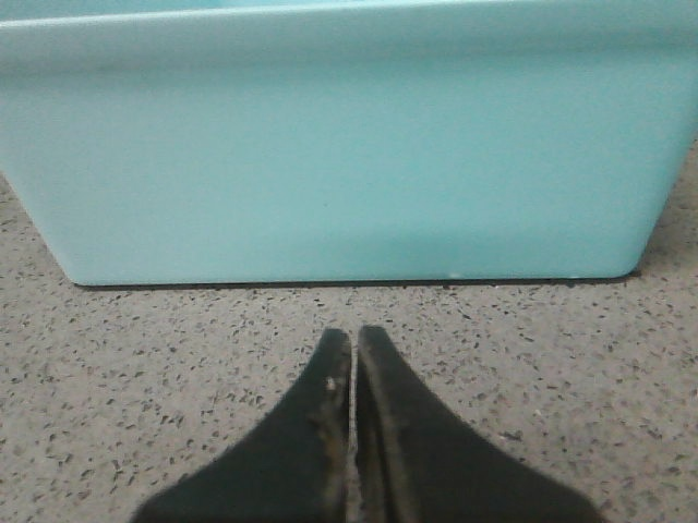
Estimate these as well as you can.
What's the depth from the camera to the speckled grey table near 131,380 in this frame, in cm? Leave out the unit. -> 18.2
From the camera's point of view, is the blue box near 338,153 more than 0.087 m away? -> yes
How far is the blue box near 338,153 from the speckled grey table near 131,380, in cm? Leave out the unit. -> 10.3
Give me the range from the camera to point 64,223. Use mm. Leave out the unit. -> 198
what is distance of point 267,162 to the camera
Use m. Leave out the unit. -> 0.176
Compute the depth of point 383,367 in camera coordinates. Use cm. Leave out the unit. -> 9.2
